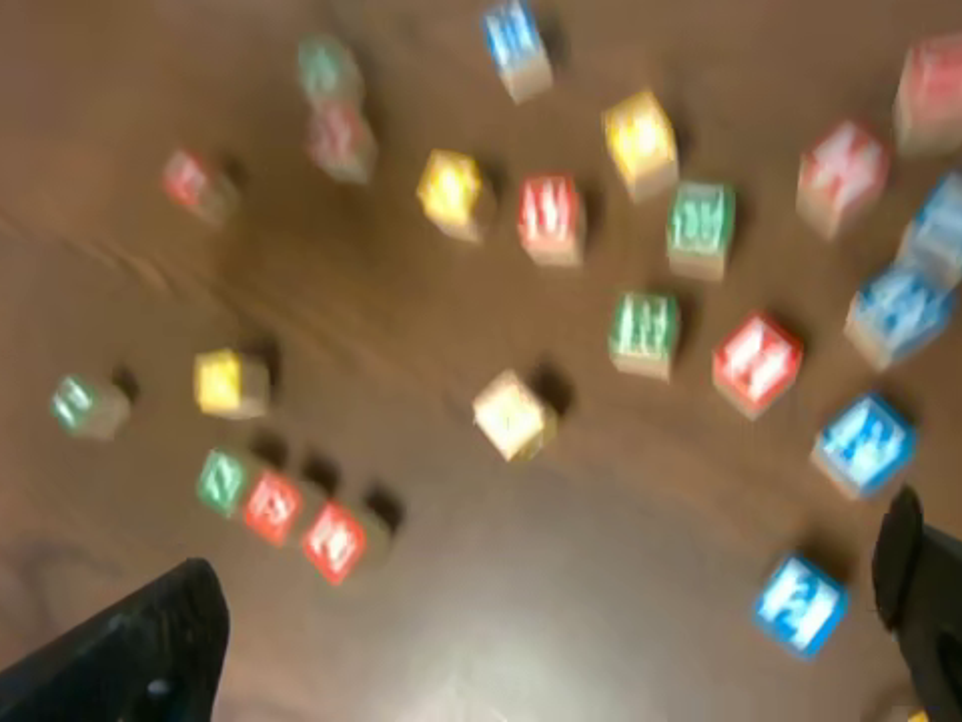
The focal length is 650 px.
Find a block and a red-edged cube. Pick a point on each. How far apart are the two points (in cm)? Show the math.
Block: pixel (640, 129), depth ≈ 35.2 cm
Red-edged cube: pixel (760, 353), depth ≈ 30.8 cm
Difference across the image ≈ 13.2 cm
Depth difference = 35.2 - 30.8 = 4.4 cm
Total distance = √(difference across the image² + depth difference²) = √(13.2² + 4.4²) = 13.9 cm
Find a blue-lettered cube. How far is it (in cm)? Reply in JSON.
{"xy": [950, 231], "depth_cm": 29.4}
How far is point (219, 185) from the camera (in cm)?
46.1
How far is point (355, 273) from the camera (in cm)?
42.6
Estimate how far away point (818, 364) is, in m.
0.328
